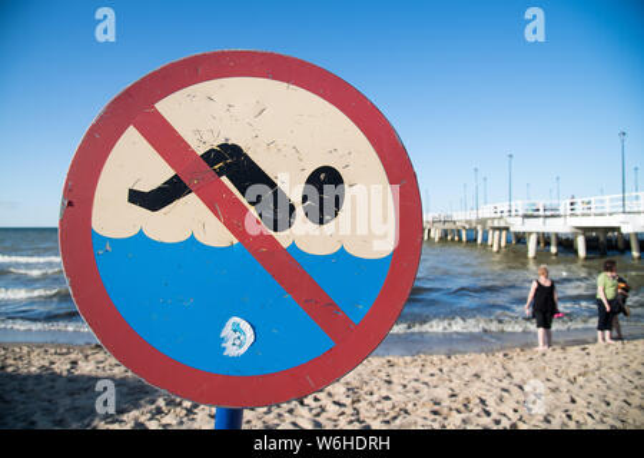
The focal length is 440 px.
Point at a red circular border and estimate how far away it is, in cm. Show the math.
Pixel: (119, 327)
Endpoints: (59, 232), (420, 232)
Apparent span = 420 - 59 = 361 px
Real span ~ 60.0 cm
Depth = focal length * real span / apparent span = 440 * 60.0 / 361 = 73.1 cm
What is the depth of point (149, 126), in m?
0.760
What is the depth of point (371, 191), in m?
0.753
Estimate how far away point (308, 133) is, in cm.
76.4
